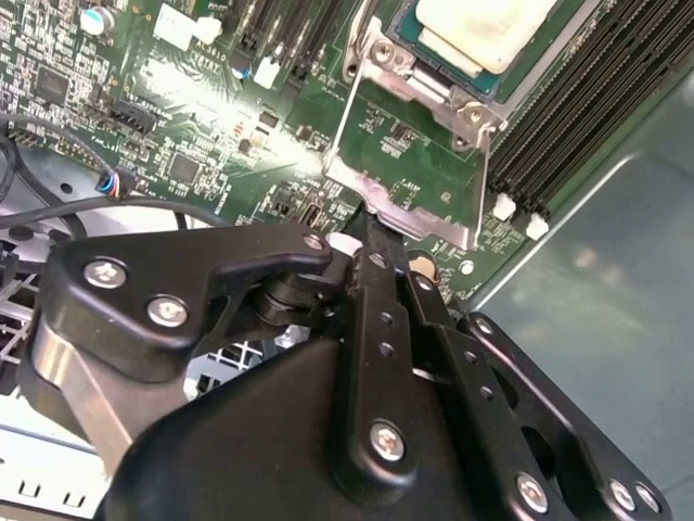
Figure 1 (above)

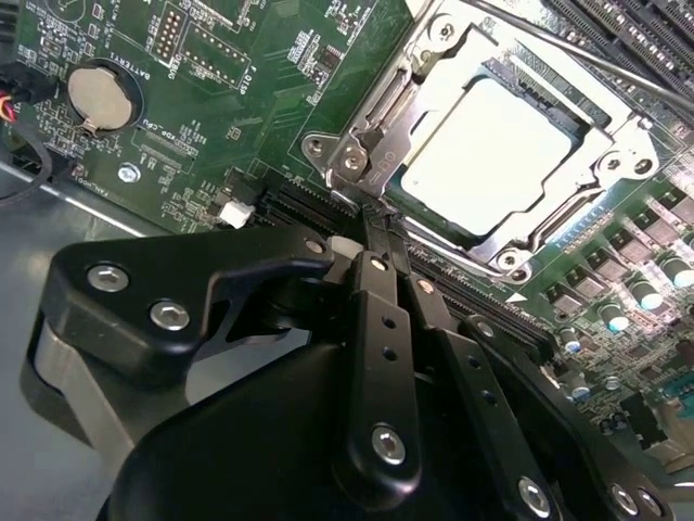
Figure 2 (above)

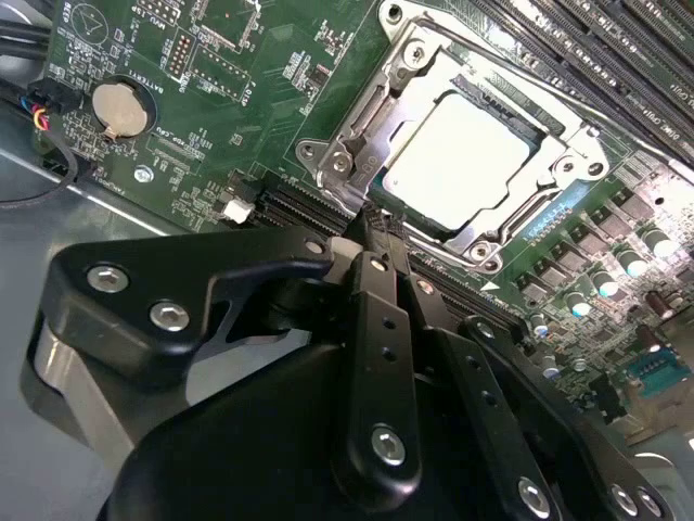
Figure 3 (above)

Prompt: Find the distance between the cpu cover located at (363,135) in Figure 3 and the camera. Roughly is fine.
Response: Along the camera's viewing axis, the cpu cover located at (363,135) in Figure 3 is 15 cm out.

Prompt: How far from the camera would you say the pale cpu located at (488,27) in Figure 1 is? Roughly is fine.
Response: The pale cpu located at (488,27) in Figure 1 lies at roughly 16 cm from the camera.

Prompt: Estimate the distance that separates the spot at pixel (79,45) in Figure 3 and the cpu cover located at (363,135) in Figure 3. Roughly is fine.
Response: The cpu cover located at (363,135) in Figure 3 lies at a distance from the spot at pixel (79,45) in Figure 3 of about 10 cm.

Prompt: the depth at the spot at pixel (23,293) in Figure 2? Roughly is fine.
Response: The photo places the spot at pixel (23,293) in Figure 2 at a depth of 18 cm.

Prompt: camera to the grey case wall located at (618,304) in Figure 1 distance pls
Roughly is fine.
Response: The distance from the camera to the grey case wall located at (618,304) in Figure 1 comes out to 23 cm.

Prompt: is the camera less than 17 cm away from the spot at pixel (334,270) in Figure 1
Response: yes

